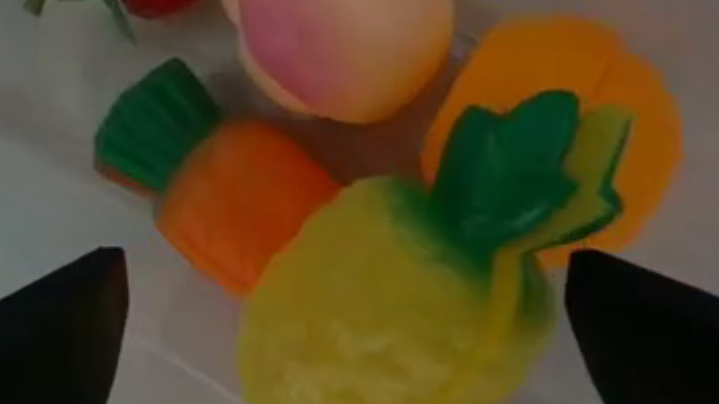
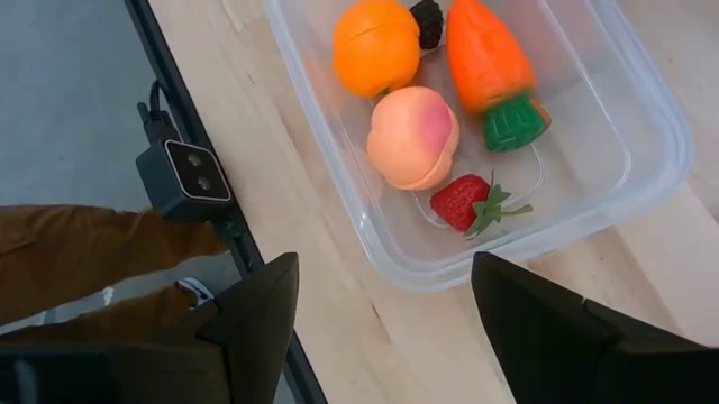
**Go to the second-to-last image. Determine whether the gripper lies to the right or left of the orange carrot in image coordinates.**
Right.

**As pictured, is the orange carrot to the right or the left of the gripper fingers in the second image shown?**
Right.

